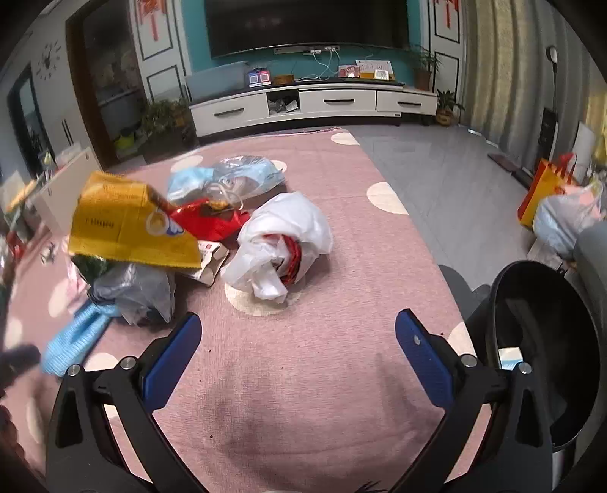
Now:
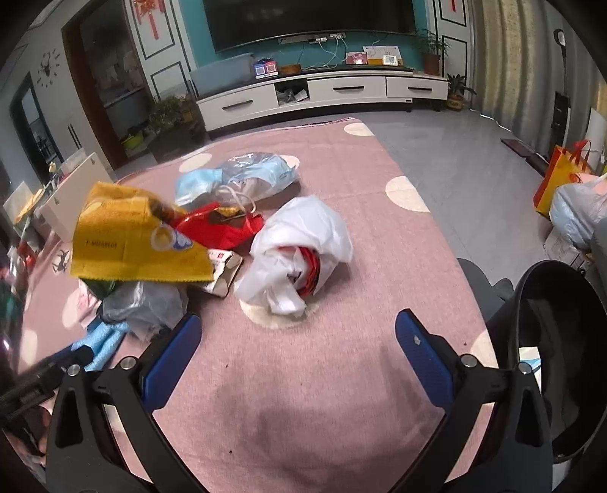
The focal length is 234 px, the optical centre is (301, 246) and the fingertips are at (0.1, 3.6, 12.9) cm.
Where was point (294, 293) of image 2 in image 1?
[276, 279]
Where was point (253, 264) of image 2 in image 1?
[240, 250]
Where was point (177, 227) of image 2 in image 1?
[170, 215]
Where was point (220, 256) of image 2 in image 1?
[208, 247]
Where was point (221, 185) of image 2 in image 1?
[212, 183]
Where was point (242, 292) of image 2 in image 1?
[228, 277]
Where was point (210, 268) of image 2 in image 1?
[199, 256]
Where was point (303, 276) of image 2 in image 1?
[286, 263]
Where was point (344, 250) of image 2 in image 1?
[324, 241]
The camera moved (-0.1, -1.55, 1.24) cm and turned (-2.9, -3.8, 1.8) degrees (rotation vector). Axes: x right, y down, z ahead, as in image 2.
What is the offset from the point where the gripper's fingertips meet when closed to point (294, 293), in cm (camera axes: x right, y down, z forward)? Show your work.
Same point in image 1: (276, 279)
Lens distortion: small
Corrected for the turn = (276, 279) rotated by (2.9, 3.8, -1.8) degrees = (293, 267)
Parallax in y = 267 − 293 = -26 px
Pixels from centre = 267 − 246 = 21 px
Depth = (focal length × move down − pixels from centre × move ahead) ÷ parallax = (234 × (-1.55) − 21 × 1.24) ÷ (-26) = (-362.7 − 26.04) ÷ (-26) = -388.74 ÷ (-26) = 15.0 cm
Right of the camera = (x − centre x) × depth ÷ focal length = (294 − 301) × 15.0 ÷ 234 = -0.4 cm
Down from the camera = (y − centre y) × depth ÷ focal length = (293 − 246) × 15.0 ÷ 234 = 3.0 cm
Offset = (right, down, depth) − fingertips = (-0.4, 3.0, 15.0) − (0.1, 3.6, 12.9) = (-0.5, -0.6, 2.1) cm
Between the fingers? no
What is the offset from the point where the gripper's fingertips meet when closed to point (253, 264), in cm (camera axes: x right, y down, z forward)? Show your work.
Same point in image 1: (240, 250)
Lens distortion: small
Corrected for the turn = (240, 250) rotated by (2.9, 3.8, -1.8) degrees = (256, 240)
Parallax in y = 240 − 264 = -24 px
Pixels from centre = 240 − 246 = -6 px
Depth = (focal length × move down − pixels from centre × move ahead) ÷ parallax = (234 × (-1.55) − (-6) × 1.24) ÷ (-24) = (-362.7 − (-7.44)) ÷ (-24) = -355.26 ÷ (-24) = 14.8 cm
Right of the camera = (x − centre x) × depth ÷ focal length = (253 − 301) × 14.8 ÷ 234 = -3.0 cm
Down from the camera = (y − centre y) × depth ÷ focal length = (264 − 246) × 14.8 ÷ 234 = 1.1 cm
Offset = (right, down, depth) − fingertips = (-3.0, 1.1, 14.8) − (0.1, 3.6, 12.9) = (-3.1, -2.5, 1.9) cm
Between the fingers? no
